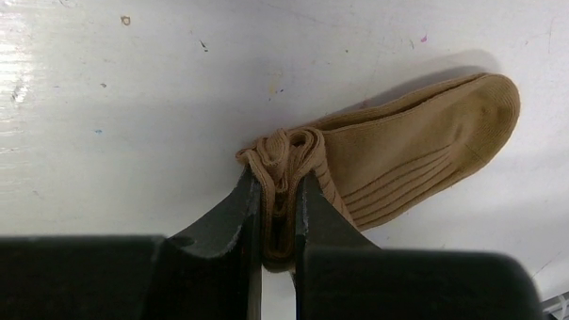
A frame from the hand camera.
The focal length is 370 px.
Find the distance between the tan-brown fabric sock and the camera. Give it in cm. 17.9
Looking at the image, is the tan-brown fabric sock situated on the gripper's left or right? right
